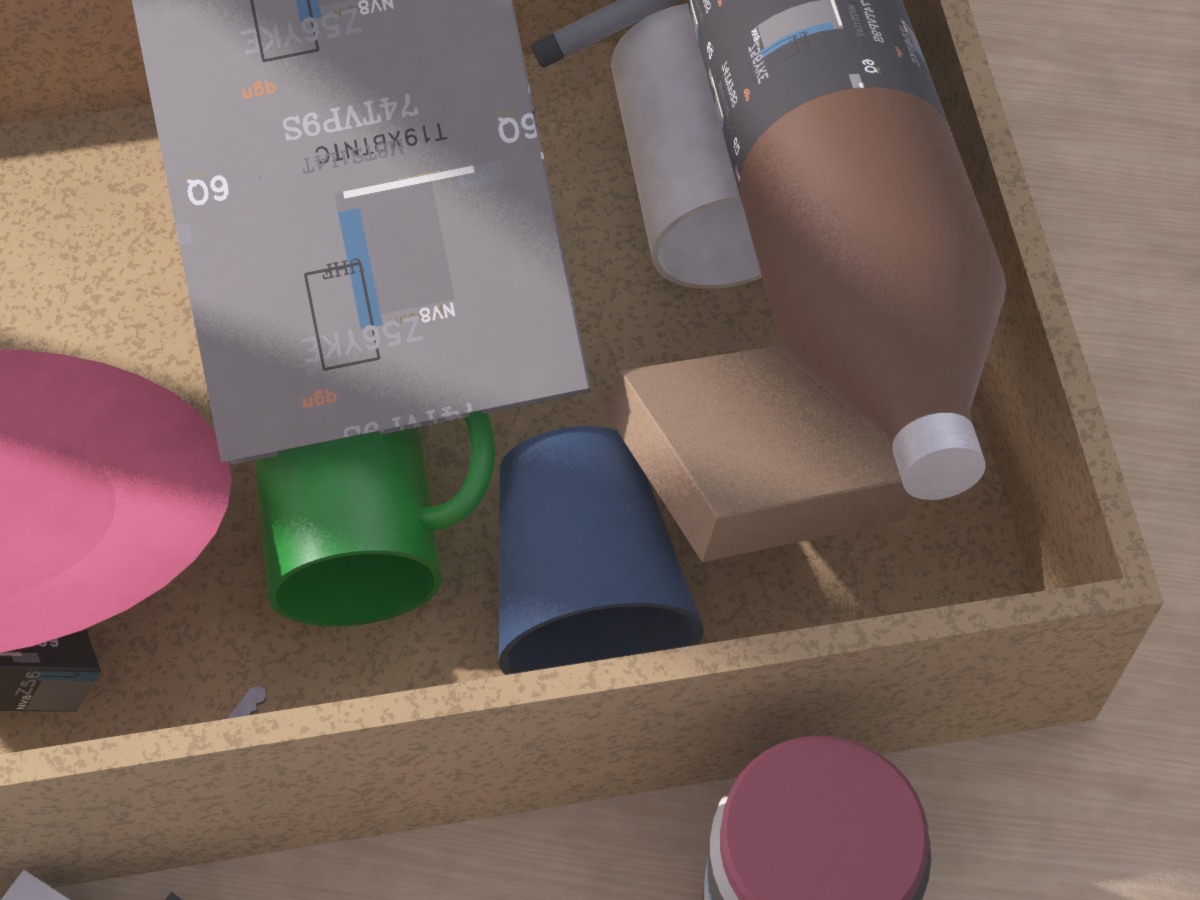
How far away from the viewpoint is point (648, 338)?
3.067 ft

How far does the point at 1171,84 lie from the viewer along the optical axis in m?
1.007

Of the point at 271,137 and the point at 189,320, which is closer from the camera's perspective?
the point at 271,137

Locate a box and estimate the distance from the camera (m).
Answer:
(754, 452), 0.809 m

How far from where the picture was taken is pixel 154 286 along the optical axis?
3.118 ft

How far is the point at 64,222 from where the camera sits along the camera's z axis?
38.11 inches

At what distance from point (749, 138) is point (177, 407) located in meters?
0.274

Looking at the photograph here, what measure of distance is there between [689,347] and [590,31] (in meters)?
0.153

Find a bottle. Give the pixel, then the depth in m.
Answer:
[860,218], 0.742 m

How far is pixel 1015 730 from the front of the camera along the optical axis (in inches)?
33.22

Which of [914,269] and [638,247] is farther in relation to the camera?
[638,247]

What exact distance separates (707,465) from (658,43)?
23.5cm

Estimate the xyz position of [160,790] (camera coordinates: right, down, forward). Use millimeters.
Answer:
(-161, 125, 742)

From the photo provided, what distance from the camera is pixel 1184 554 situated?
2.902 ft

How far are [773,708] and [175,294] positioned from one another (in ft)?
1.184

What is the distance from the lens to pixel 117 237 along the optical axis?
0.964 m

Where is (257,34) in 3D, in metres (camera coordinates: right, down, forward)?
(-0.139, -0.169, 0.824)

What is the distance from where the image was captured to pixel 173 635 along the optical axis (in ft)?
2.842

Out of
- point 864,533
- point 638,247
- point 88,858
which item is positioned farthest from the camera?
point 638,247
